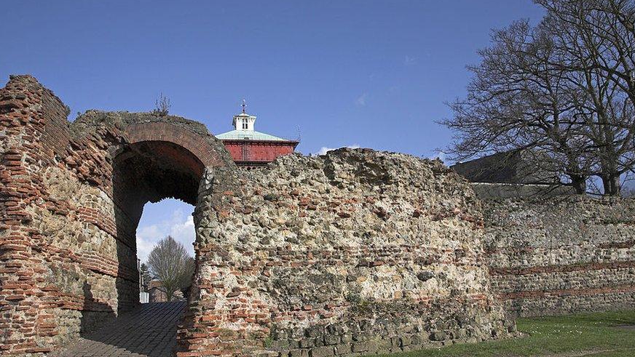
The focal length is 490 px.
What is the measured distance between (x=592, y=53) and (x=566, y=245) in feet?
28.3

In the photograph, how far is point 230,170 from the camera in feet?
30.3

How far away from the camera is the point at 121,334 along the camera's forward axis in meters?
9.95

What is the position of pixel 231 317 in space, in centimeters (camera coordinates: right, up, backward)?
(-145, -234, -825)

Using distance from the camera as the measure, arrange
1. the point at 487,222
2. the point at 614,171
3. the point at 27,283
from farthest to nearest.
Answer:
1. the point at 614,171
2. the point at 487,222
3. the point at 27,283

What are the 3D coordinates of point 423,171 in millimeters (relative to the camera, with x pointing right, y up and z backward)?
(2374, 162, -11004)

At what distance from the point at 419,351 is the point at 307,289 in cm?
238

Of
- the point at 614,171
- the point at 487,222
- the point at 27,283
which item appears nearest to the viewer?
the point at 27,283

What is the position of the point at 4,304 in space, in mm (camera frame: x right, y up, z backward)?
(-5060, -2040, -7968)

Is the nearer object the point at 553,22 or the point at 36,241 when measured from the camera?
the point at 36,241

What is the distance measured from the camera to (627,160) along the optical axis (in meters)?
19.6

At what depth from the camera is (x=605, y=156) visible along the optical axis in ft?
61.5

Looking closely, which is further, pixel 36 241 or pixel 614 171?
pixel 614 171

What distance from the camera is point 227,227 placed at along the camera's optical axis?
346 inches

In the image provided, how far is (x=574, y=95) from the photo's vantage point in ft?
65.7

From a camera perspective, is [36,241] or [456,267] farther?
[456,267]

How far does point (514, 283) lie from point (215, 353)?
37.3ft

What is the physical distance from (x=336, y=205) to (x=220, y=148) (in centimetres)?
260

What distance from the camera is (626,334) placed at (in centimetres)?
1110

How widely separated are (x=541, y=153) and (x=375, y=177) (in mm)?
11854

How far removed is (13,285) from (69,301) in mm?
1226

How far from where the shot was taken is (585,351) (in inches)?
357

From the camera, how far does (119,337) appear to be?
9.74 meters
